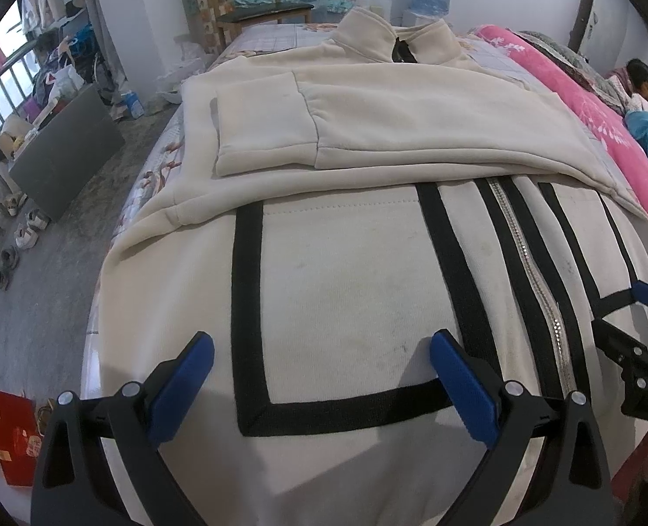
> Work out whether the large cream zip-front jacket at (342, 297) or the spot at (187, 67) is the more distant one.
spot at (187, 67)
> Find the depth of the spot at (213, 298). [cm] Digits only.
12.2
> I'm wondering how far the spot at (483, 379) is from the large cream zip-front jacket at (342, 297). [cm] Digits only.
7.3
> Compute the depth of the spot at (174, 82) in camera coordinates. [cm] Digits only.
102.3
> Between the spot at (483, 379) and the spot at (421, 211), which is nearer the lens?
spot at (483, 379)
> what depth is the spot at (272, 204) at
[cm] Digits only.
14.9
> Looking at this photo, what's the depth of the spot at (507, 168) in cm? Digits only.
15.8
